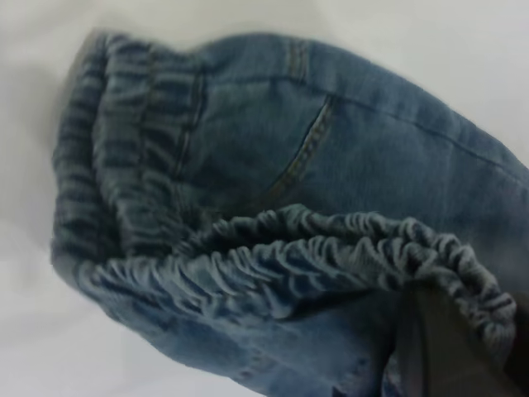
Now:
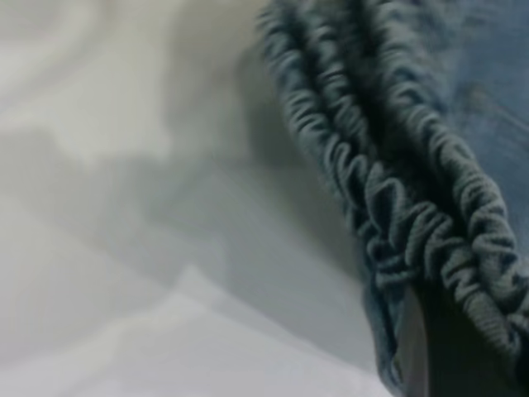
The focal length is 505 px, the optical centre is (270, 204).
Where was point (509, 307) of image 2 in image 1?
on the gripper
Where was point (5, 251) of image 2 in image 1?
out of view
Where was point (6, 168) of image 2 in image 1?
out of view
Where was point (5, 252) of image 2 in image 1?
out of view
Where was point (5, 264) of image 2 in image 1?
out of view
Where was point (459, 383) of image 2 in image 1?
on the gripper
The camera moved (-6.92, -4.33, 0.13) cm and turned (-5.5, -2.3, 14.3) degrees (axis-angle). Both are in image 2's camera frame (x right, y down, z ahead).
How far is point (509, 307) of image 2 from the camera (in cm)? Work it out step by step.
In image 1: it moves with the camera, so can't triangulate
Estimated depth ~ 10.7 cm
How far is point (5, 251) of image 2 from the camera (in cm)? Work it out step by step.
In image 1: out of view, so can't triangulate
Estimated depth ~ 16.0 cm
